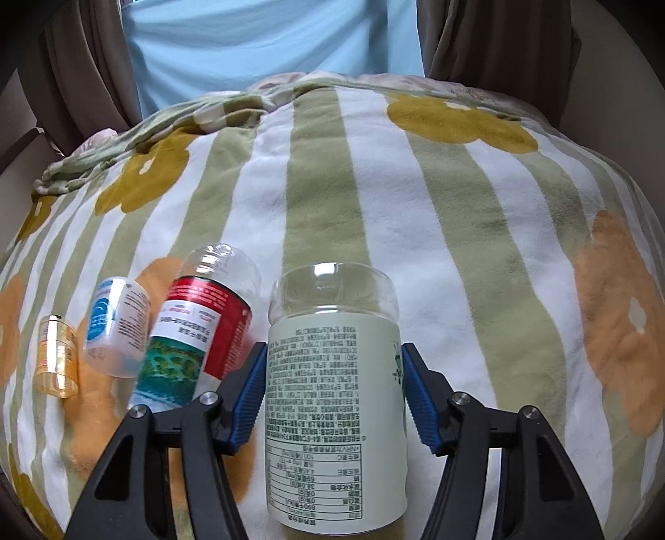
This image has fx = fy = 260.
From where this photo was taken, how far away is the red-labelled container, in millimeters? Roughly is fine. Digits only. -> 119
